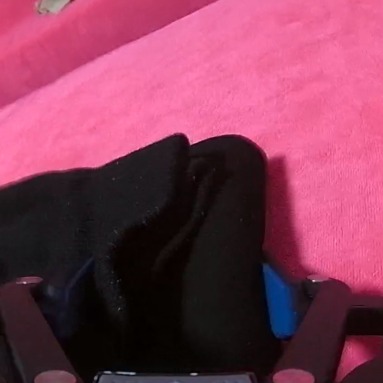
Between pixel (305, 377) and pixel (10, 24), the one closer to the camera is pixel (305, 377).
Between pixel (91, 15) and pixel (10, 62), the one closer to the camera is pixel (91, 15).
